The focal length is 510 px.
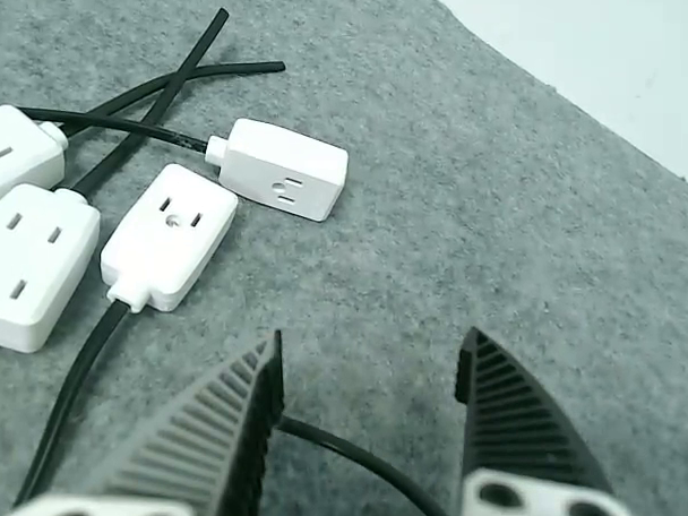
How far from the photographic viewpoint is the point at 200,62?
21.6cm

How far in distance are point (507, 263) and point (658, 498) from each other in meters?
0.105

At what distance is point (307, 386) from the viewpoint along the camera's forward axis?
16.6 cm

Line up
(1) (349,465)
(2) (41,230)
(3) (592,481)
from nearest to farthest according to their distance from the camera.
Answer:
1. (3) (592,481)
2. (2) (41,230)
3. (1) (349,465)

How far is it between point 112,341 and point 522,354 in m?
0.149

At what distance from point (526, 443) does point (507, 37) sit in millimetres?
289

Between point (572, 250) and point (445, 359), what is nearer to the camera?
point (445, 359)

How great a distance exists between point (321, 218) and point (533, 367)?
0.101 m

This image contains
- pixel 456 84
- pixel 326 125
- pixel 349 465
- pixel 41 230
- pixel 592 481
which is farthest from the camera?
pixel 456 84

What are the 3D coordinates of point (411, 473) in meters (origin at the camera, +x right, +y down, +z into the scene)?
(0.022, 0.070, 0.166)

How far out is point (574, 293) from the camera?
0.229 meters

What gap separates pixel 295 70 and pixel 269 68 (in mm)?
13

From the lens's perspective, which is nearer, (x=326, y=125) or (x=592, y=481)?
(x=592, y=481)

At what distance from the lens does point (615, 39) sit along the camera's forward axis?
0.292m

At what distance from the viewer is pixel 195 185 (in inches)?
6.41

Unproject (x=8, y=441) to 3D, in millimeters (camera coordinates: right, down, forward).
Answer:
(-86, 47, 129)

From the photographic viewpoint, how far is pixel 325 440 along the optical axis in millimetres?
153

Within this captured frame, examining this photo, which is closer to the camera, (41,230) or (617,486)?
(41,230)

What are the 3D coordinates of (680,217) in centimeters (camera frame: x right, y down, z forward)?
(18.8, -2.2, 28.9)

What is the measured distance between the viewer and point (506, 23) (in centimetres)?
31.1

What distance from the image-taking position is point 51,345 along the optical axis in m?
0.142

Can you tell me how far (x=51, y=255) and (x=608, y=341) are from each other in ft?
0.701

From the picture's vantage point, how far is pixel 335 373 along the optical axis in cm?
17.1
